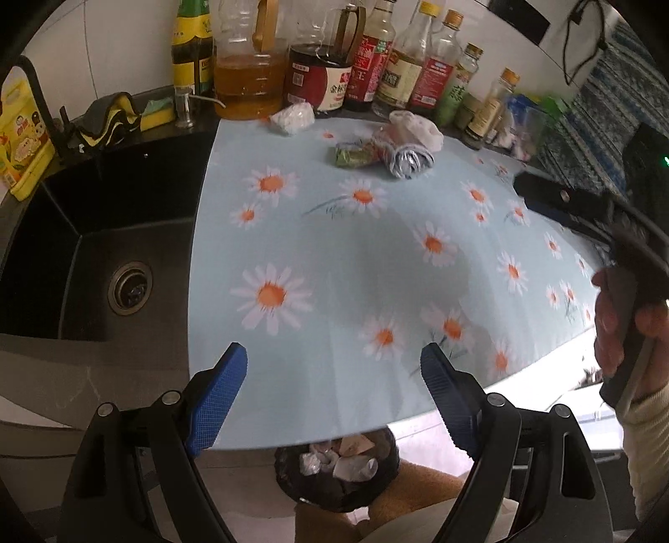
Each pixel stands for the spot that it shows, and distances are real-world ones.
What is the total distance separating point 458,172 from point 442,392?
389 millimetres

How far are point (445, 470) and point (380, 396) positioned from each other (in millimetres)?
1124

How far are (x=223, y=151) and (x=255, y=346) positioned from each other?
0.250 m

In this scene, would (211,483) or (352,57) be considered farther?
(211,483)

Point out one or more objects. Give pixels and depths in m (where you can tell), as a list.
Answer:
- black sink [100,259]
- crumpled white tissue [292,118]: 0.295 m
- silvery foil wrapper [407,161]: 0.276 m
- daisy-print cloth [334,250]: 0.250 m
- white crumpled bag [418,125]: 0.319 m
- yellow box [25,141]

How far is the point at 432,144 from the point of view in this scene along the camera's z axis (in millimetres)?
339

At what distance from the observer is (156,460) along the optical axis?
0.044 meters

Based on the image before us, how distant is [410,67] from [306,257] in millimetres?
352

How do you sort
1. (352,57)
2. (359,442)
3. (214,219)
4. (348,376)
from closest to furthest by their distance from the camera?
1. (348,376)
2. (214,219)
3. (352,57)
4. (359,442)

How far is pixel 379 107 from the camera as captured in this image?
1.252 feet

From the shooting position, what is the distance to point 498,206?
1.153 feet

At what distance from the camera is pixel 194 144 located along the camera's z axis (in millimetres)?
310

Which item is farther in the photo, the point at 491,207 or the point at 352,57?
the point at 491,207

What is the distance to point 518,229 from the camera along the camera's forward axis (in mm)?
338

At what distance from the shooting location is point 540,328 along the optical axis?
0.261 m

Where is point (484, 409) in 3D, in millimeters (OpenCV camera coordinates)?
(49, 43, 67)

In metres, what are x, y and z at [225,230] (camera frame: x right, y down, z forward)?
(-0.107, -0.048, 0.235)

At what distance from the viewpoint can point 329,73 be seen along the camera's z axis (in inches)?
11.07
